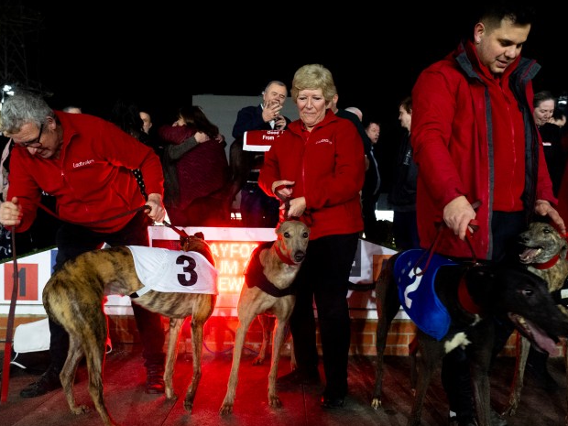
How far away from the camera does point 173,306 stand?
326 centimetres

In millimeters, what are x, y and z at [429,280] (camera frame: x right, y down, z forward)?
(669, 313, 2157)

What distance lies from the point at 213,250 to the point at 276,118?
4.80 feet

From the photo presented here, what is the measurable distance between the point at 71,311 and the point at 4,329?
2110 mm

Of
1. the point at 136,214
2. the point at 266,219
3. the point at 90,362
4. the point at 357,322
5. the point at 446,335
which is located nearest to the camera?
the point at 446,335

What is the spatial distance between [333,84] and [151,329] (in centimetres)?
220

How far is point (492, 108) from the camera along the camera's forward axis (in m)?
2.20

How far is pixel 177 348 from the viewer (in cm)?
345

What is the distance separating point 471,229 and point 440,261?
0.33m

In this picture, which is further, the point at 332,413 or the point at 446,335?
the point at 332,413

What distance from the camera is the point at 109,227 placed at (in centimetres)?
347

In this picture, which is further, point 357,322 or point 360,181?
point 357,322

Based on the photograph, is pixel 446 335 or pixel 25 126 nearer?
pixel 446 335

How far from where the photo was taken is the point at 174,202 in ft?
16.2

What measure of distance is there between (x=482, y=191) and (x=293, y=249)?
4.04 ft

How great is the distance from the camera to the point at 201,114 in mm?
4888

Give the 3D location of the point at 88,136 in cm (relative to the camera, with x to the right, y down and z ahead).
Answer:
(-135, -53, 335)

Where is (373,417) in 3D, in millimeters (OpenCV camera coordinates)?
(577, 1319, 2983)

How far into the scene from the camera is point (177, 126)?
5005mm

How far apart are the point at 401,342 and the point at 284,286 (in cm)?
178

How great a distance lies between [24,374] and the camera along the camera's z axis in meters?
3.79

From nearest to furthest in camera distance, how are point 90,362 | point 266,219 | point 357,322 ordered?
1. point 90,362
2. point 357,322
3. point 266,219

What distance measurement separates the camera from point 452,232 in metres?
2.23
